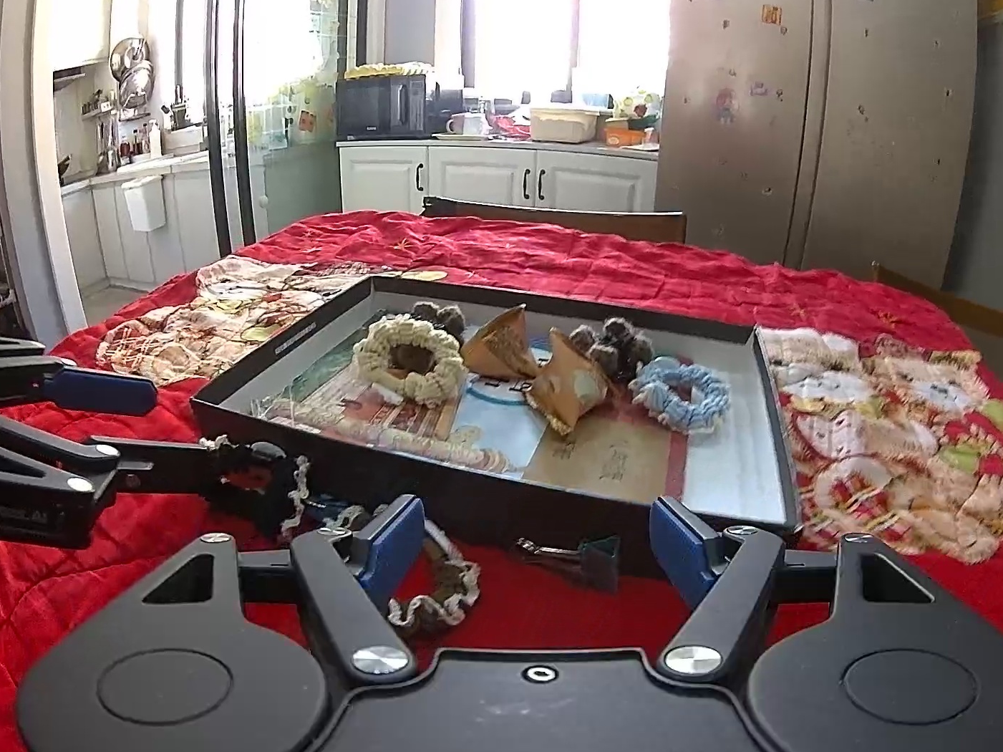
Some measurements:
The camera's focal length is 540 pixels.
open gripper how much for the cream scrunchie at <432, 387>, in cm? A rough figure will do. roughly 7 centimeters
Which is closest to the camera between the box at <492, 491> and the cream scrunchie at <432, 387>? the box
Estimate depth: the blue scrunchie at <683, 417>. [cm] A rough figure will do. roughly 31 centimeters
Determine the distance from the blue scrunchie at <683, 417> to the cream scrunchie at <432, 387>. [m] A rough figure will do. roughly 0.15 meters
